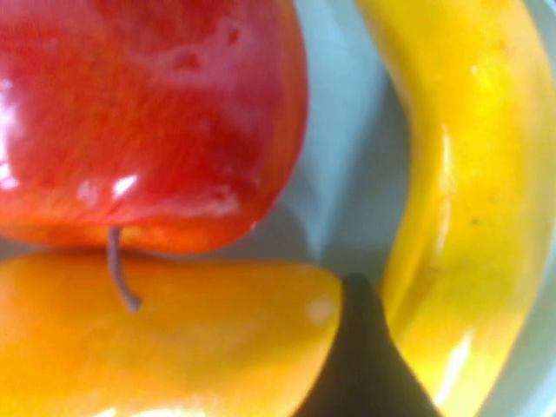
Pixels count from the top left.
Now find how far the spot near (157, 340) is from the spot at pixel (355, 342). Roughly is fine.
4 centimetres
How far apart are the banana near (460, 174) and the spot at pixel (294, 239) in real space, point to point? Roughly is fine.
4 centimetres
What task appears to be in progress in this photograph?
A gripper appears to be reaching towards fruit, possibly to pick up a piece.
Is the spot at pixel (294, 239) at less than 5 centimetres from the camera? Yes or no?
no
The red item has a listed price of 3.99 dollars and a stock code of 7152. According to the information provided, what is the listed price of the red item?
3.99 dollars
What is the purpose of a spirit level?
A spirit level is used to check whether a surface is horizontal or vertical.
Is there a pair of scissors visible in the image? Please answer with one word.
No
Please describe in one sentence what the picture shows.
The picture shows a close view of a shiny red apple with a stem, a yellow banana and a smooth orange-yellow item on a pale bluish surface, with a dark shape at the lower edge.
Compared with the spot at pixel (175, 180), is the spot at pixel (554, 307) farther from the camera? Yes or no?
yes
